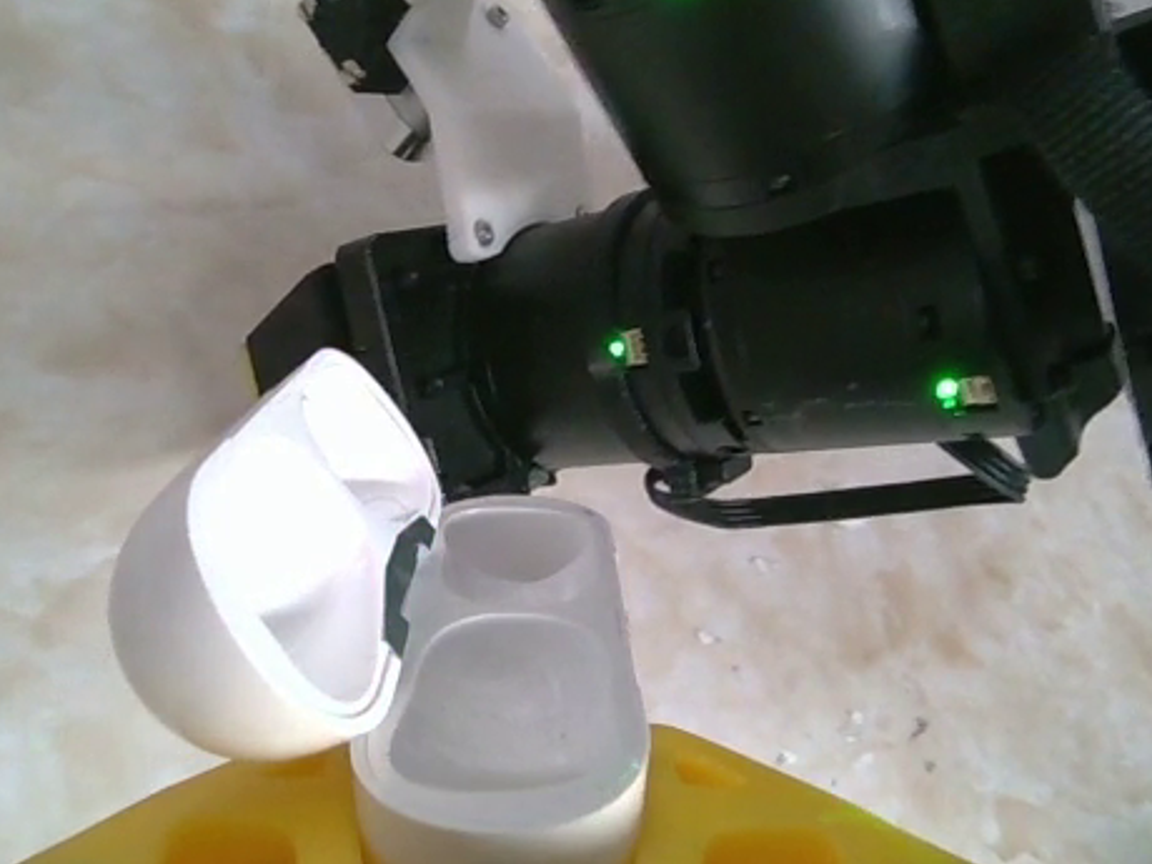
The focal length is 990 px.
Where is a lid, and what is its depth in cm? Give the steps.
Location: (264, 574)
Opposite edges: (191, 467), (394, 691)
Apparent span = sqrt((394 - 191)^2 + (691 - 467)^2) = 302 px
Actual span: about 2.2 cm
Distance from the camera = focal length * actual span / apparent span = 990 * 2.2 / 302 = 7.2 cm
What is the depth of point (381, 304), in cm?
19.8
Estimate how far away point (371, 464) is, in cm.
9.9
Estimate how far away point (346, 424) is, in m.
0.10
